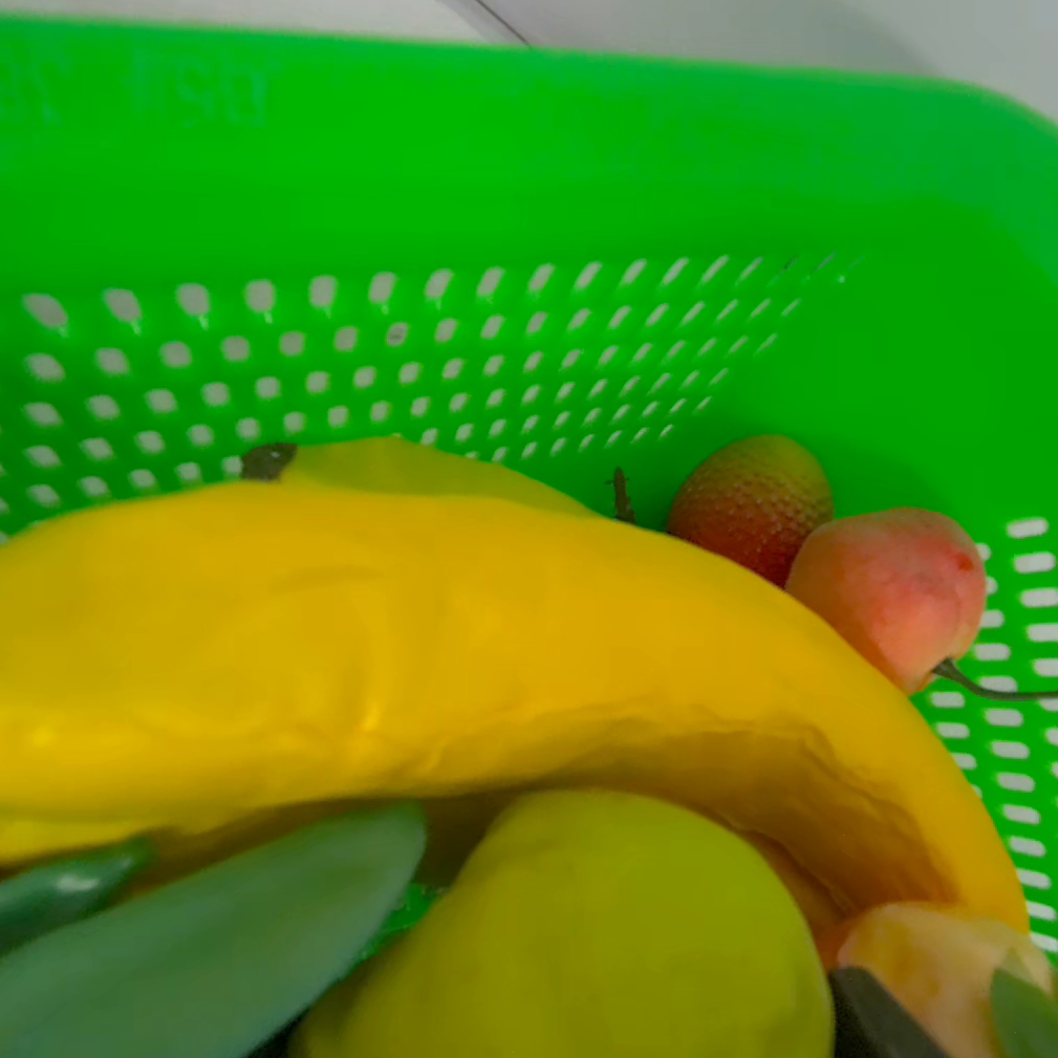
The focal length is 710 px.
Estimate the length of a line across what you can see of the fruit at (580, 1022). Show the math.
True size ≈ 5.6 cm
Edge pixels: (304, 1022), (832, 1022)
Size in pixels = 832 − 304 = 528 px
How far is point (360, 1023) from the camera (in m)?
0.07
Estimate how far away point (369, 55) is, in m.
0.07
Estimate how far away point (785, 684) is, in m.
0.10
